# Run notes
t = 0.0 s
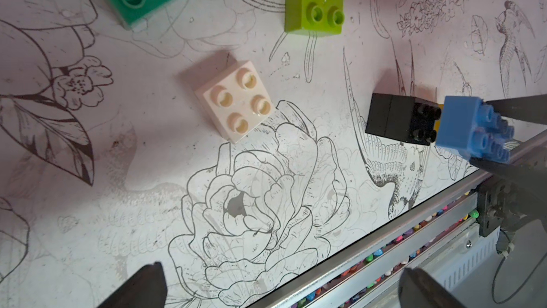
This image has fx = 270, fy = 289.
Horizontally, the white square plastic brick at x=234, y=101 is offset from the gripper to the left.
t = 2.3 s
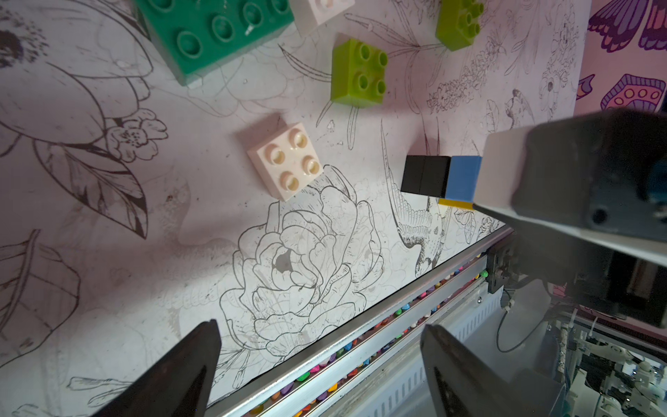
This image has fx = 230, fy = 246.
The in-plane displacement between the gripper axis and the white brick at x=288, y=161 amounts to 2.0 cm to the left and 5.0 cm up.
